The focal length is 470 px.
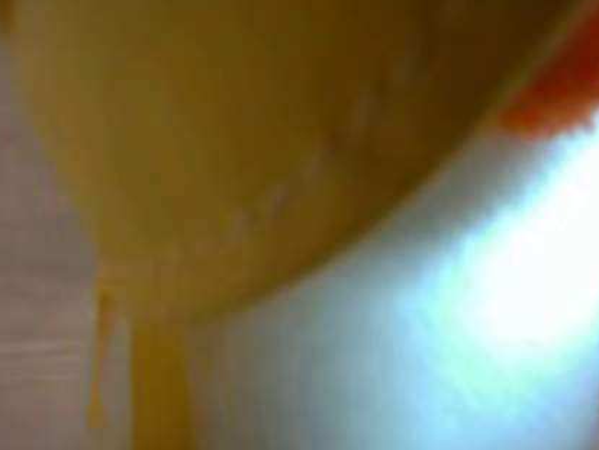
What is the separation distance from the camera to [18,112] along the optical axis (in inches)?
7.05

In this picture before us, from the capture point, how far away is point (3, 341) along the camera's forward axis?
9.91 inches

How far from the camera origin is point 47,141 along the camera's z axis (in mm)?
186

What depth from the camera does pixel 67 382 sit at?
0.271 metres

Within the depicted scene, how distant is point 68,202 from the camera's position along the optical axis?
0.202m

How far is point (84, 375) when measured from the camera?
0.268m

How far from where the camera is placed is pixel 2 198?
201 millimetres

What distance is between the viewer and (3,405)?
0.929 ft

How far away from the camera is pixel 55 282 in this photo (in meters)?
0.228
